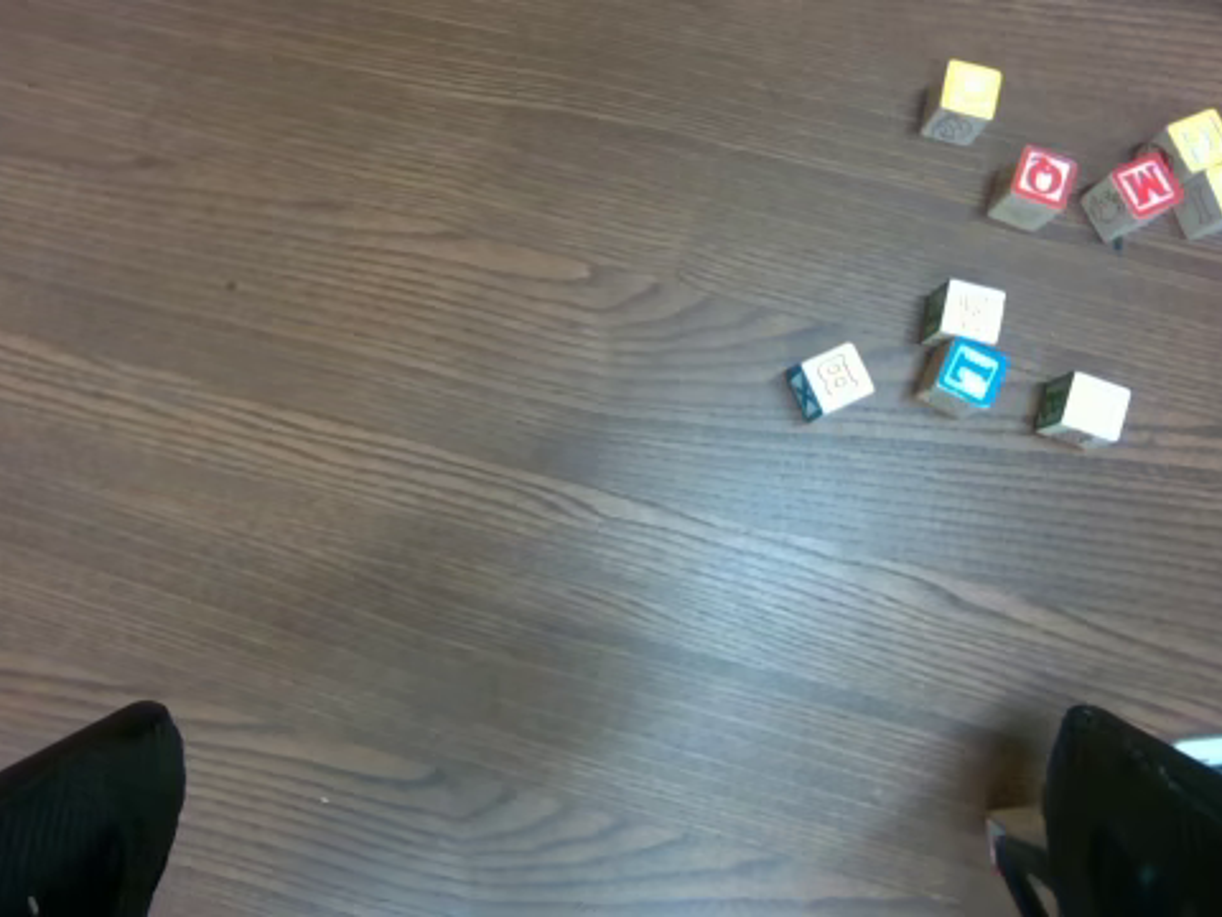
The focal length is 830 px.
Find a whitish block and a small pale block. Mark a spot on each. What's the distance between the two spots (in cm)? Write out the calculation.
Whitish block: pixel (1083, 408), depth ≈ 42.8 cm
Small pale block: pixel (828, 380), depth ≈ 42.8 cm
Offset in the image plane ≈ 13.4 cm
Depth offset = 42.8 - 42.8 = 0.0 cm
Total distance = sqrt(offset in the image plane^2 + depth offset^2) = sqrt(13.4^2 + 0.0^2) = 13.4 cm
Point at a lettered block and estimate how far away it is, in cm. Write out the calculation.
Pixel: (963, 103)
Edge pixels: (929, 95), (993, 111)
Size in the image = sqrt((993 - 929)^2 + (111 - 95)^2) = 66 px
Actual size ≈ 3.5 cm
Depth = focal length * actual size / size in the image = 830 * 3.5 / 66 = 44.0 cm
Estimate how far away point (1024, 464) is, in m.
0.45
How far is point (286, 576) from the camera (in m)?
0.44
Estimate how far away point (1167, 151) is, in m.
0.45
